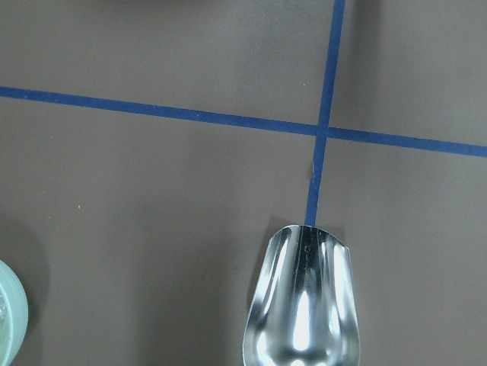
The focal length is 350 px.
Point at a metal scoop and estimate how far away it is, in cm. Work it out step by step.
Location: (301, 323)
Edge pixels: (254, 295), (353, 295)
Apparent span = 353 - 254 = 99 px
True span ≈ 8.7 cm
Depth = focal length · true span / apparent span = 350 · 8.7 / 99 = 30.8 cm
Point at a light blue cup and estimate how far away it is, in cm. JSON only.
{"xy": [14, 310], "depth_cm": 29.9}
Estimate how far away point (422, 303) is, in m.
0.326
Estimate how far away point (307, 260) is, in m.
0.311
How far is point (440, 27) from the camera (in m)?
0.330
